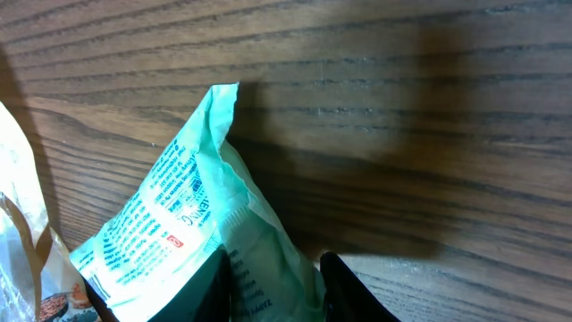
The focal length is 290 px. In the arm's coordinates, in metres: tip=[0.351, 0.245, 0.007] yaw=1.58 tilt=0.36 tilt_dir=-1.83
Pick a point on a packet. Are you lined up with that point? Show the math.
Packet: at (197, 209)
Going straight down, the gripper lands at: (282, 266)
Offset right in the picture: about -0.028 m
Offset up in the picture: about 0.018 m
Picture right, in the arm's axes = (cos(yaw), sin(yaw)) = (cos(1.58), sin(1.58)) = (-0.009, 1.000)
Picture up, in the arm's axes = (-sin(yaw), cos(yaw)) = (-1.000, -0.009)
Move = offset right * picture right + offset up * picture up = -0.028 * (-0.009, 1.000) + 0.018 * (-1.000, -0.009) = (-0.018, -0.028) m
Goal = tip + move = (0.351, 0.245) + (-0.018, -0.028) = (0.333, 0.217) m
Distance to move = sqrt((-0.018)^2 + (-0.028)^2) = 0.033 m
Lined up (within 0.02 m)? 0.033 >= 0.02, so no
